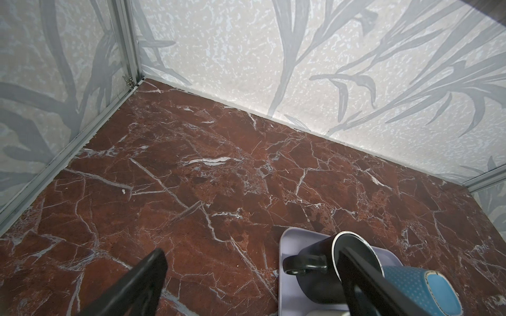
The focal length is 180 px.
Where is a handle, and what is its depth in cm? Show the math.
Pixel: (297, 265)
Endpoints: (282, 265), (326, 265)
Span in pixels = 326 - 282 = 44 px
Real span ≈ 5.9 cm
Distance from the camera = focal length · real span / span in pixels = 180 · 5.9 / 44 = 24.1 cm
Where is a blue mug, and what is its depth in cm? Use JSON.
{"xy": [422, 284], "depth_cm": 24.3}
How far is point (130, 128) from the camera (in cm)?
36.1
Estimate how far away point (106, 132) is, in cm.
34.0
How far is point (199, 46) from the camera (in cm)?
43.3
